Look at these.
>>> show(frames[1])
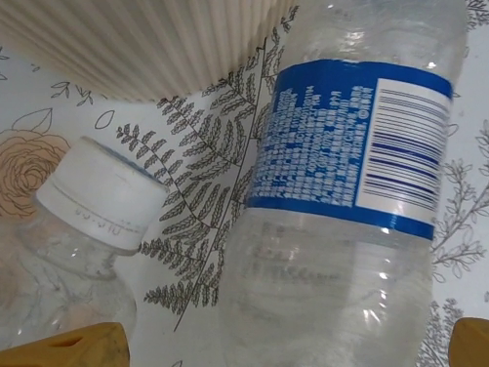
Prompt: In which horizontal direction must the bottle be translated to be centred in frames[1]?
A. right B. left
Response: B. left

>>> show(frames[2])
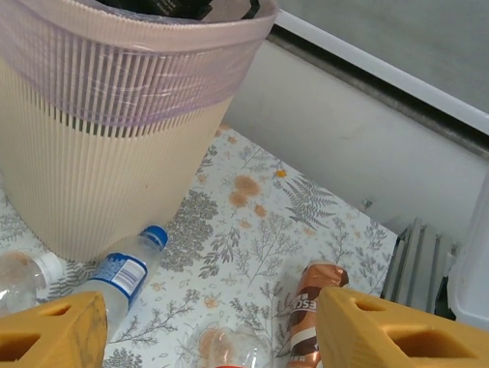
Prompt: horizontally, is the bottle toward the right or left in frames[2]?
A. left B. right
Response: A. left

